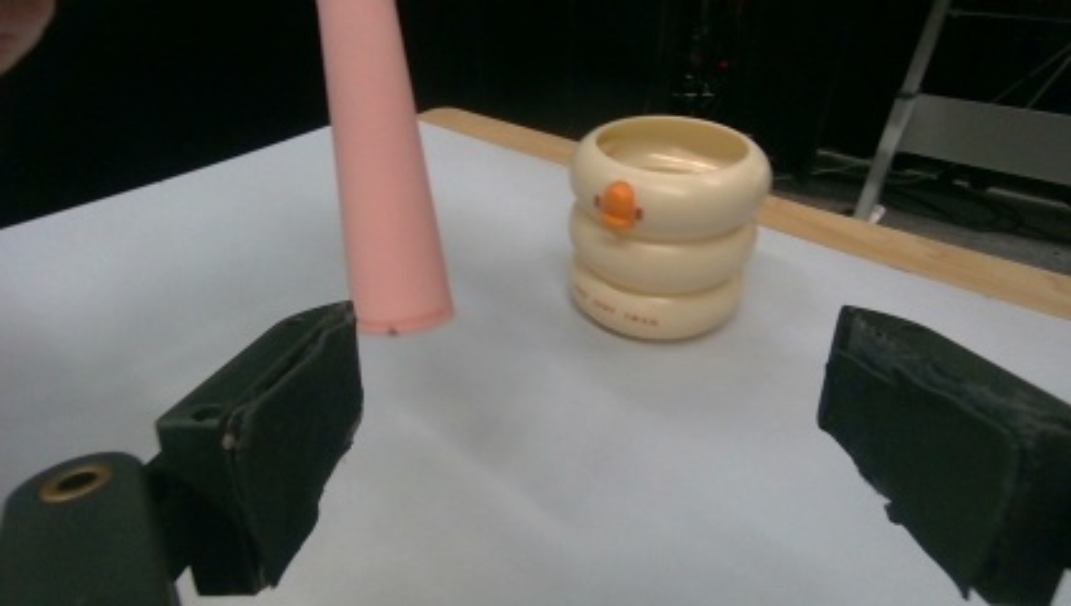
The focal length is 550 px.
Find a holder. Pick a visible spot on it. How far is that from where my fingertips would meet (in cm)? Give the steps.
Where the fingertips would meet: pixel (578, 334), depth: about 11.2 cm
Holder: pixel (665, 228), depth: about 25.8 cm
Forward = object depth - fingertip depth = 25.8 - 11.2 = 14.6 cm
Right of the fingertips: about 5.3 cm
Down from the fingertips: about -4.1 cm
Straight-line distance = sqrt(forward^2 + right^2 + down^2) = sqrt(14.6^2 + 5.3^2 + (-4.1)^2) = 16.1 cm
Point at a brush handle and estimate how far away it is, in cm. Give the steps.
Location: (380, 178)
Edge pixels: (337, 171), (424, 155)
Apparent size = sqrt((424 - 337)^2 + (171 - 155)^2) = 88 px
Actual size: about 2.4 cm
Depth = focal length * actual size / apparent size = 550 * 2.4 / 88 = 15.0 cm
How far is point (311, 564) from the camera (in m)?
0.210
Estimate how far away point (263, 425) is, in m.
0.066
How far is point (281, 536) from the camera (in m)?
0.070
